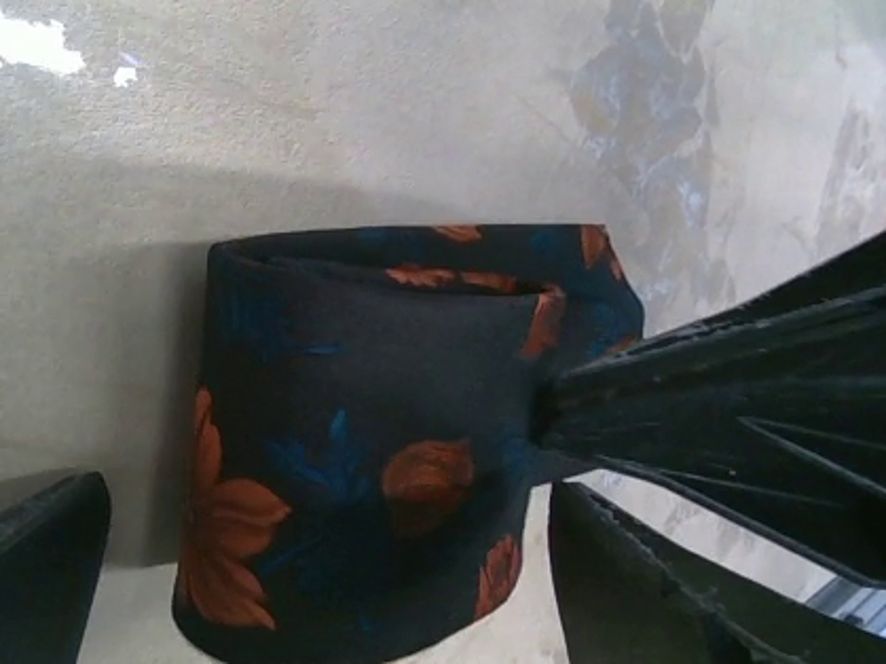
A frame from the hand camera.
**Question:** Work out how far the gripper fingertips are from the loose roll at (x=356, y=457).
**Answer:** About 16 millimeters.

